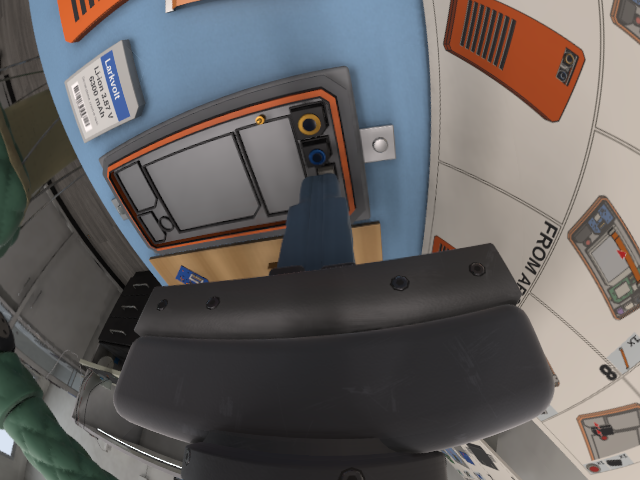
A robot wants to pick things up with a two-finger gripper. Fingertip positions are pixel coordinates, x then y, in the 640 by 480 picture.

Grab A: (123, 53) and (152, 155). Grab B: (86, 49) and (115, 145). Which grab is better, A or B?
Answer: B

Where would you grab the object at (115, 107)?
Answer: [[93, 49], [121, 136]]

